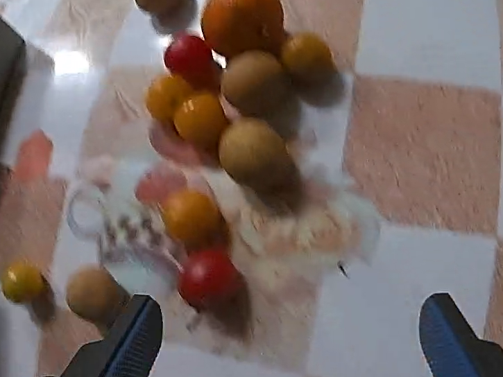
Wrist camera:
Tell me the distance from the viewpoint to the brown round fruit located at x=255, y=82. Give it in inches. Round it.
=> Looks like 7 in.
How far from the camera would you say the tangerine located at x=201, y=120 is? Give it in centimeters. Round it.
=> About 17 cm.
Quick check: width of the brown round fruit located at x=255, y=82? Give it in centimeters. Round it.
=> About 3 cm across.
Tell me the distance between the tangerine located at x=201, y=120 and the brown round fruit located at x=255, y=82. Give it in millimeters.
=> I'd say 27 mm.
